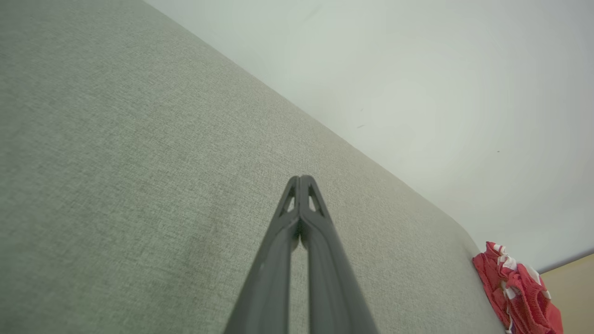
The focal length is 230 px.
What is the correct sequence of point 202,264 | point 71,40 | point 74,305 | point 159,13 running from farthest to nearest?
point 159,13, point 71,40, point 202,264, point 74,305

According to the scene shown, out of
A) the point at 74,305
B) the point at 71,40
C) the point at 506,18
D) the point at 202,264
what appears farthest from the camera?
the point at 506,18

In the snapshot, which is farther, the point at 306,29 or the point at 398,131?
the point at 398,131

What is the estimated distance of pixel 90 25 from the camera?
0.214 meters

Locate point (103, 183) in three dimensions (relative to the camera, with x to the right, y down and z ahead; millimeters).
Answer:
(-116, 13, 135)

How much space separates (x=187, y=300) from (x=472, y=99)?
0.683 meters

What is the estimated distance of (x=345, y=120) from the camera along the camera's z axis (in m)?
0.590

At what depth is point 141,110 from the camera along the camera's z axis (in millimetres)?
183

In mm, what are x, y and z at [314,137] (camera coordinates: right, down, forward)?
(30, -37, 343)

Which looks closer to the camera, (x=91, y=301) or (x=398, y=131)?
(x=91, y=301)

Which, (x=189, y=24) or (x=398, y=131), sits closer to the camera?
(x=189, y=24)

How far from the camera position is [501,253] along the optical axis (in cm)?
40.9

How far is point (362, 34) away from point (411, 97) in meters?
0.194

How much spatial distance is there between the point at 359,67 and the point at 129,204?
0.508 meters

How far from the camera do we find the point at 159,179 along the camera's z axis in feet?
0.516

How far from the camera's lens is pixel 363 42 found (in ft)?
1.567

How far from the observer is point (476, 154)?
0.628 meters

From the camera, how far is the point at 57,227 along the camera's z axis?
111 mm

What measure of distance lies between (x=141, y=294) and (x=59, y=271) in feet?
0.129

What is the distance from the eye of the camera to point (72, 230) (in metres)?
0.114

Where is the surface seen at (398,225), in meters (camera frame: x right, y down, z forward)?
(0.149, 0.092, 0.322)

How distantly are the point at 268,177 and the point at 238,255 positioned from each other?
80 mm

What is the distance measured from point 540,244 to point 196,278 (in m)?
1.306
